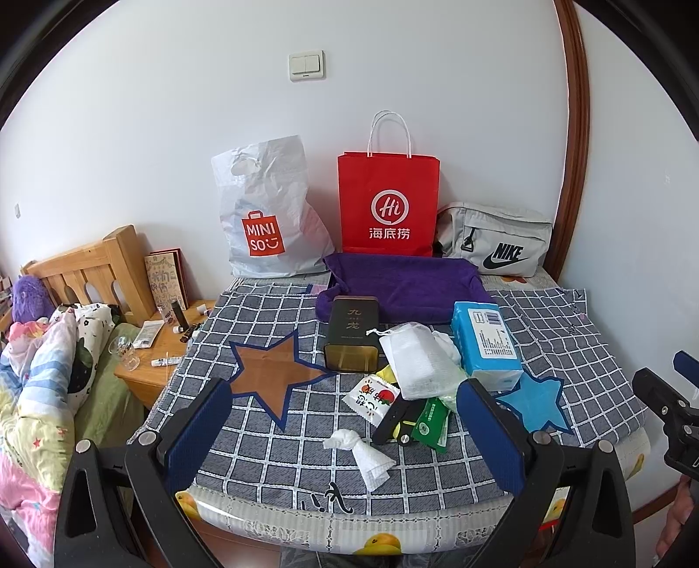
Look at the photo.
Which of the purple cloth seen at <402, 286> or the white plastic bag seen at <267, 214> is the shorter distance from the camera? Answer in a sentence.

Looking at the purple cloth seen at <402, 286> and the white plastic bag seen at <267, 214>, what sits nearer the lens is the white plastic bag.

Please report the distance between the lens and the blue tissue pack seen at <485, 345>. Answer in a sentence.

The camera is separated from the blue tissue pack seen at <485, 345> by 37 cm.

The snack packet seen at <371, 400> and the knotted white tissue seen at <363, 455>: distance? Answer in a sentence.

Between the snack packet seen at <371, 400> and the knotted white tissue seen at <363, 455>, the distance is 8 cm.

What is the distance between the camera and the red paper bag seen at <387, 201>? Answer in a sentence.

From the lens, the red paper bag seen at <387, 201> is about 57 cm away.

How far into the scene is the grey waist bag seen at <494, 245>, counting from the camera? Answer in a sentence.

The grey waist bag seen at <494, 245> lies at roughly 59 cm from the camera.

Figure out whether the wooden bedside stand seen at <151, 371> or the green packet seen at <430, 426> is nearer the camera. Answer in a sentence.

In the depth comparison of the green packet seen at <430, 426> and the wooden bedside stand seen at <151, 371>, the closer one is the green packet.

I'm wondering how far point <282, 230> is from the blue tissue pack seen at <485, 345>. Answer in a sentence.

The blue tissue pack seen at <485, 345> and point <282, 230> sit about 44 cm from each other.

